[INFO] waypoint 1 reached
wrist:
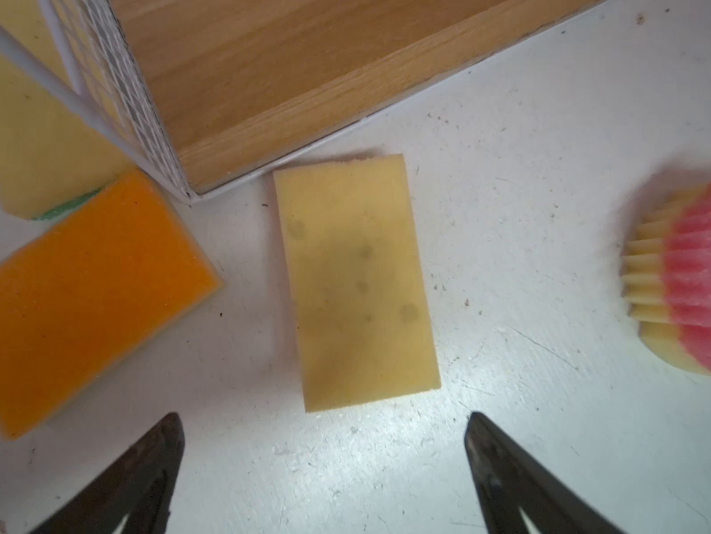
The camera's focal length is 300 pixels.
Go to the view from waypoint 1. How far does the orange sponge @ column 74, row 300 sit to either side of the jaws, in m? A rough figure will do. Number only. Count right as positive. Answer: -0.12
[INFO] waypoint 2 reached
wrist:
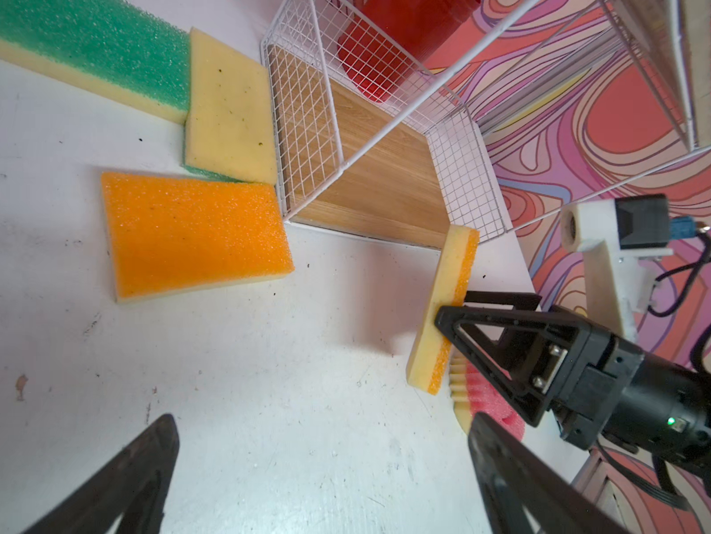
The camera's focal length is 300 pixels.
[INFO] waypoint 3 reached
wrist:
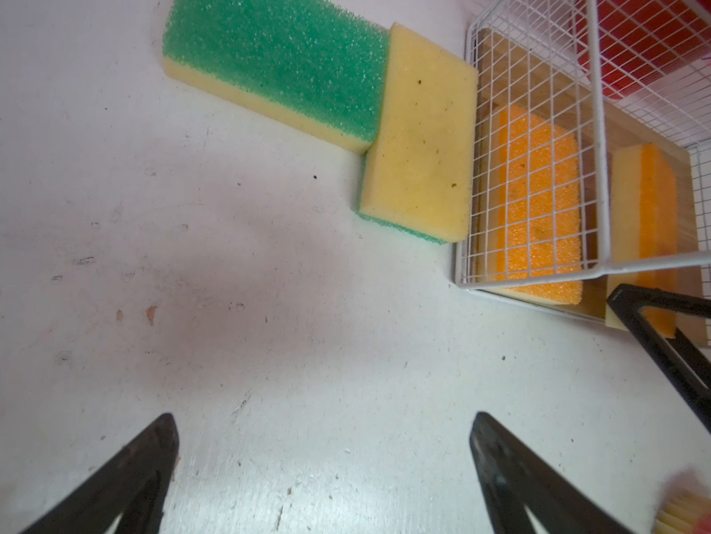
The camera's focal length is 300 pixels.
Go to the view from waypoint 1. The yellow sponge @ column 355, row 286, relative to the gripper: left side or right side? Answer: right
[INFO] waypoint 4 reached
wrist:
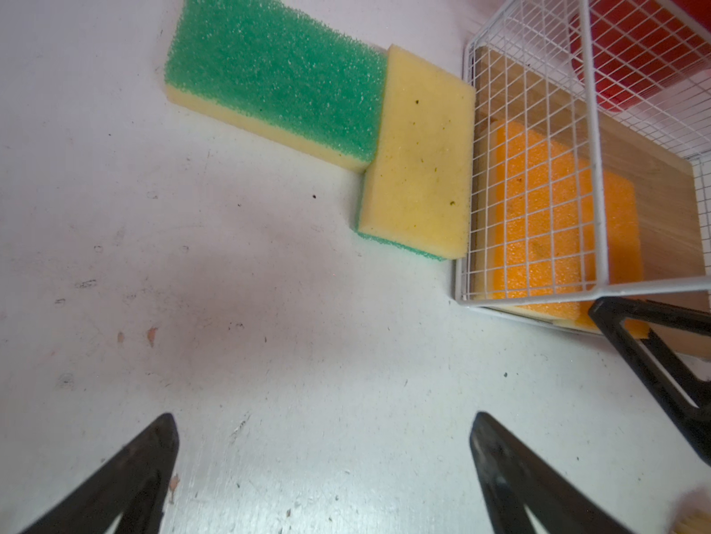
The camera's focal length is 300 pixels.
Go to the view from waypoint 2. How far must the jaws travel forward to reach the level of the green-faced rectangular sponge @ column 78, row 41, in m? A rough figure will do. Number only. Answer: 0.16
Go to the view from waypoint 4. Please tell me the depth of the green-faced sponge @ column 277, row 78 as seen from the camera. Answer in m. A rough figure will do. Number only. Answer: 0.16
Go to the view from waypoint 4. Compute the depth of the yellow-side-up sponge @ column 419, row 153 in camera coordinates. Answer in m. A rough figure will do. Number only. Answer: 0.18
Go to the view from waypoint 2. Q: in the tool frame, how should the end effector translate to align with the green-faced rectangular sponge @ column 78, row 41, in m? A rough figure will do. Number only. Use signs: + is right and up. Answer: [-0.15, 0.12]
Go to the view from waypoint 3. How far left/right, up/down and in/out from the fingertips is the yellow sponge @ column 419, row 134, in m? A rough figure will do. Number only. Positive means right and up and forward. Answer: [0.06, 0.07, 0.13]
